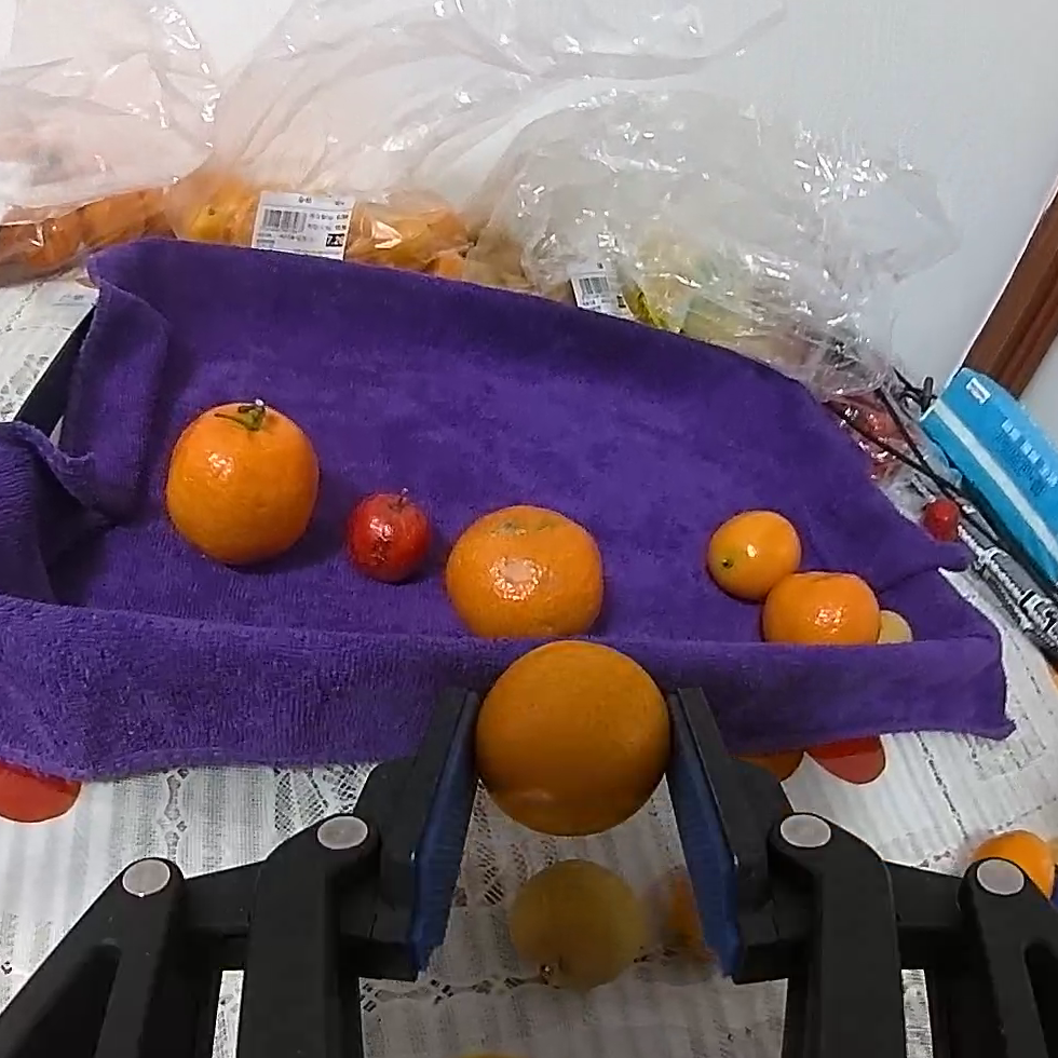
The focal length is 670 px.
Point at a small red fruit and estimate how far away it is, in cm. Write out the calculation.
Pixel: (387, 526)
Opposite edges: (388, 492), (388, 582)
Size in pixels = 582 - 492 = 90 px
Real size: about 2.5 cm
Depth = focal length * real size / size in pixels = 670 * 2.5 / 90 = 18.6 cm
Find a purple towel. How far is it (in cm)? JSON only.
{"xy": [56, 634], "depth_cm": 9.8}
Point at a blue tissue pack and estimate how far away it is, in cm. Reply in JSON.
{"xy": [980, 424], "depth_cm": 38.7}
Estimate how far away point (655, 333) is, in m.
0.32
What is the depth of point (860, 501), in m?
0.28
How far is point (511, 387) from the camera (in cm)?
29.3
